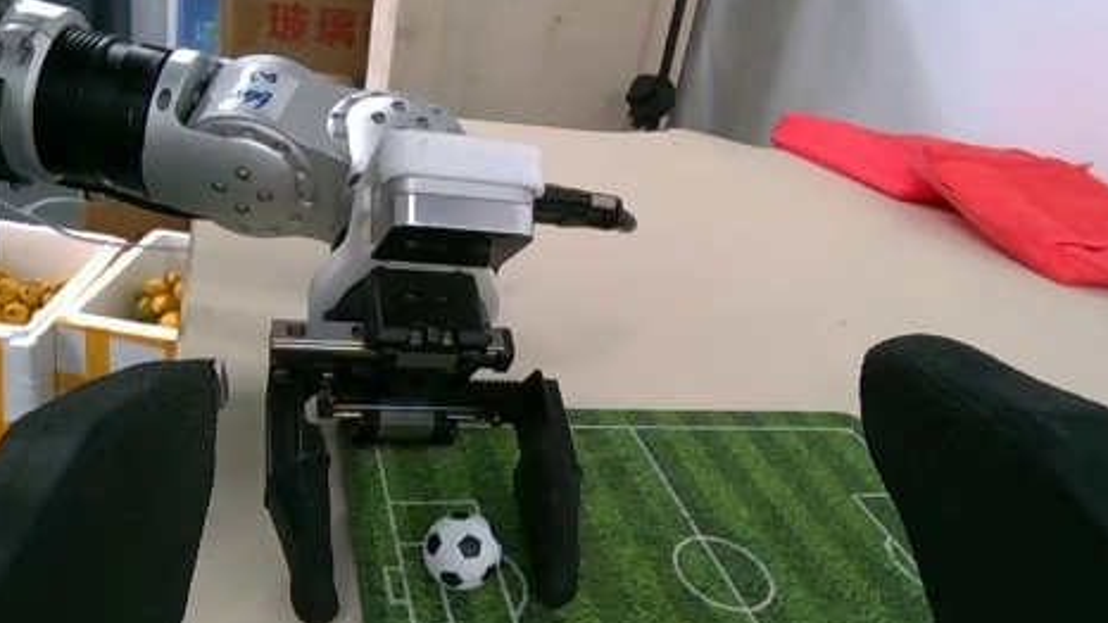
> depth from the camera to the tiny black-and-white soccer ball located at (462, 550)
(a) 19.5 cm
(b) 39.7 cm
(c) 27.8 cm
c
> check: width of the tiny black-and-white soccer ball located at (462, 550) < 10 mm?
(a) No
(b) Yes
a
